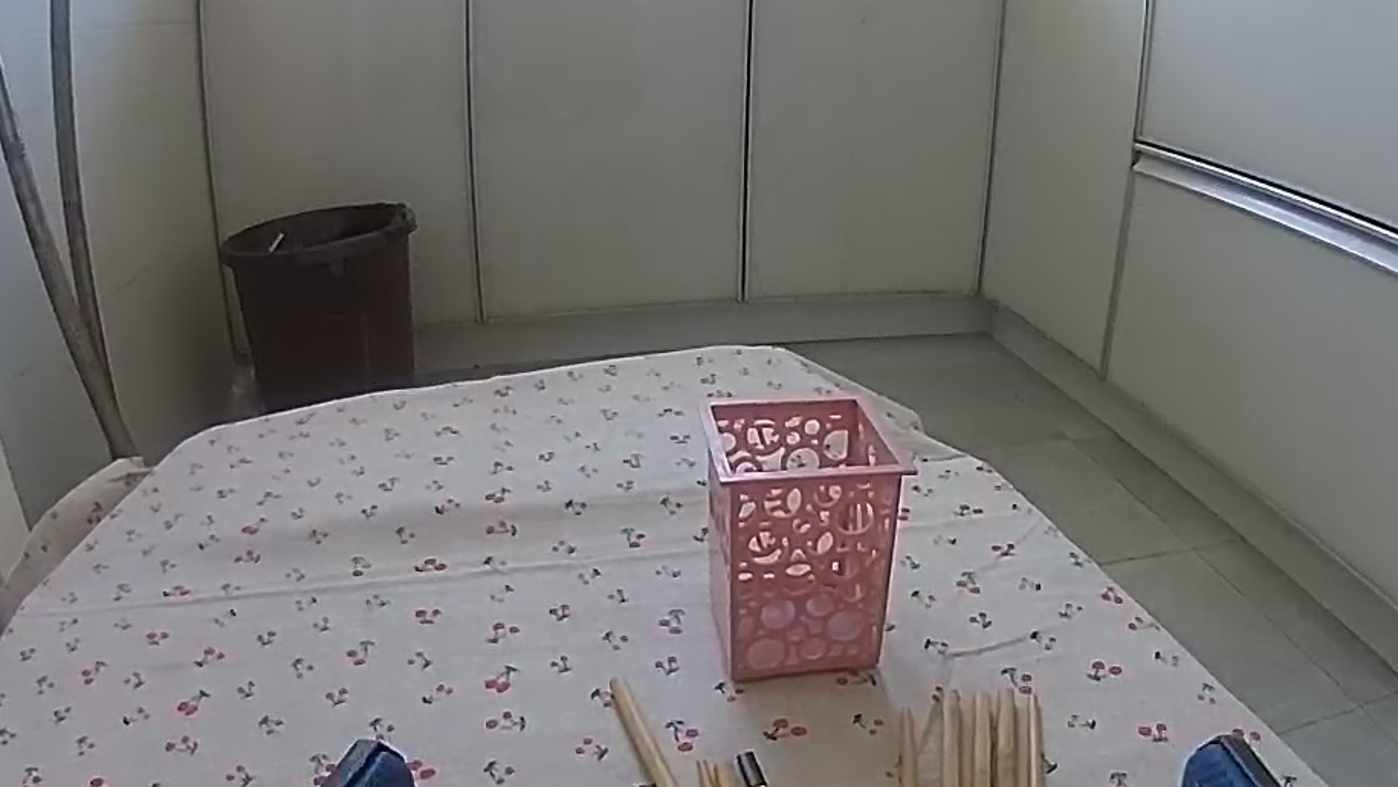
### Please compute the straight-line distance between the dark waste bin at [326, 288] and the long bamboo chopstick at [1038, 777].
97 cm

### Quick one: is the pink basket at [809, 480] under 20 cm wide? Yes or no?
yes

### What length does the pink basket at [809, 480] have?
12 cm

